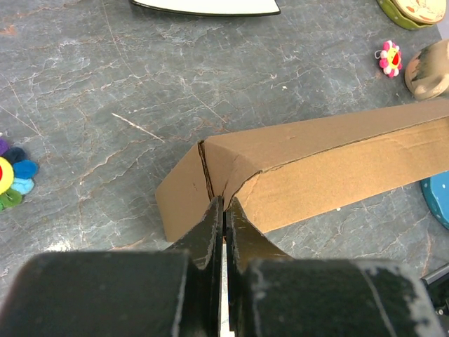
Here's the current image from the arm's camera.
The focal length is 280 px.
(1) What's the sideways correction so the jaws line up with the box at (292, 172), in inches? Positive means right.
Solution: 1.9
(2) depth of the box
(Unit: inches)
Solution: 7.9
